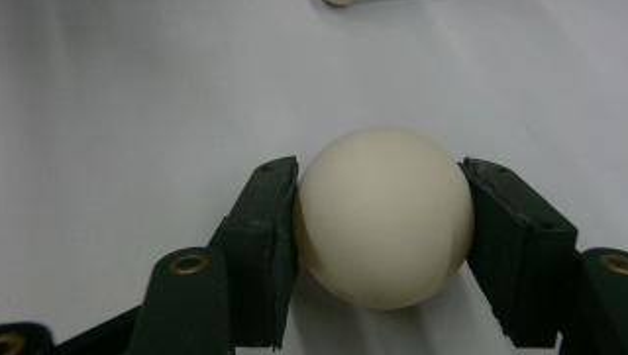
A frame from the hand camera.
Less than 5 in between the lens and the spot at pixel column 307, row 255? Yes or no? Yes.
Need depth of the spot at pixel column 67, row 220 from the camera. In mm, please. About 121 mm from the camera.
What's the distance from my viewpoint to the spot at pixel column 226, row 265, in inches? Maybe 2.6 in.
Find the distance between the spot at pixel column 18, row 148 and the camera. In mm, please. The depth is 132 mm.
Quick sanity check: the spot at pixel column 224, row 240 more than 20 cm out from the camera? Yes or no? No.
